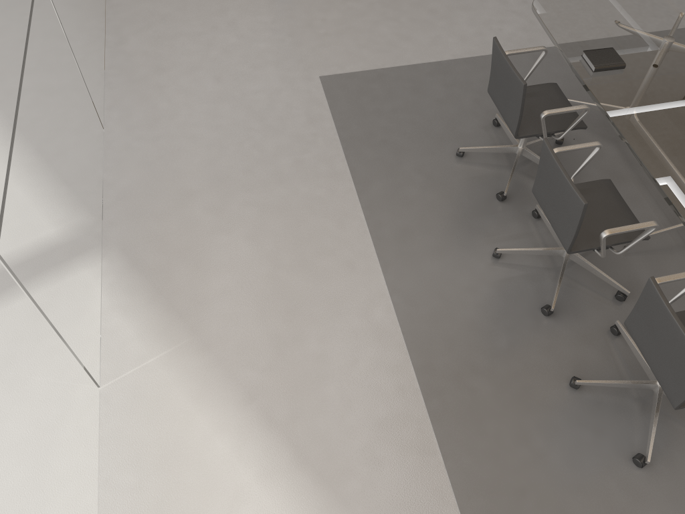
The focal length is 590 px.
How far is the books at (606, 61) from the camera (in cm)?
325.9
